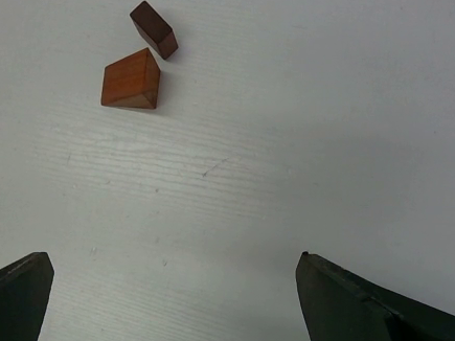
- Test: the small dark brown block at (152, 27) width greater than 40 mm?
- No.
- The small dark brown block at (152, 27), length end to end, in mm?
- ~37 mm.
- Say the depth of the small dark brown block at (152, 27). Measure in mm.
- ~267 mm.
